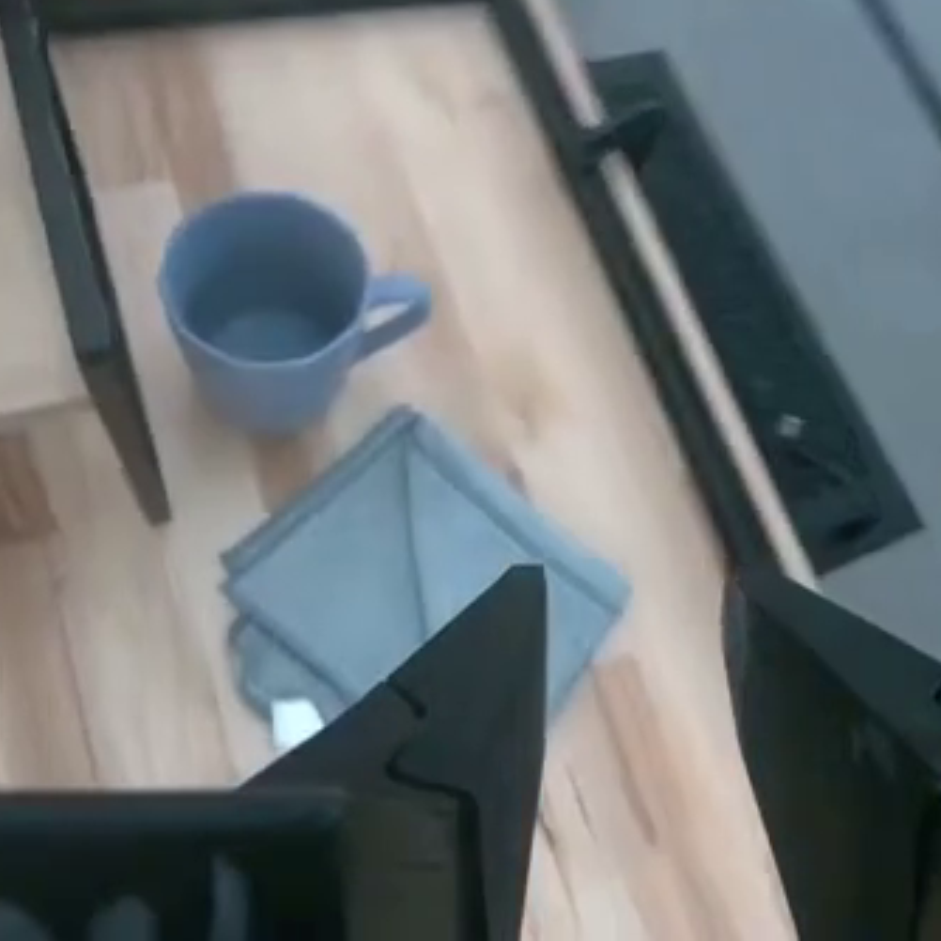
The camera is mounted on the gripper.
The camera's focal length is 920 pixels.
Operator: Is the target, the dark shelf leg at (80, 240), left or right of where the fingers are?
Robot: Left
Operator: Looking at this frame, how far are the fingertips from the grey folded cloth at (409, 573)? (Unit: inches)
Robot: ~13.9 inches
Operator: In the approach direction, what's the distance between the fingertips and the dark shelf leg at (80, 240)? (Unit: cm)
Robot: ~19.9 centimeters
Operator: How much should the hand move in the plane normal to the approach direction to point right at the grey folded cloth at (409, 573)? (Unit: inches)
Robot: Left by 3.1 inches and down by 6.5 inches
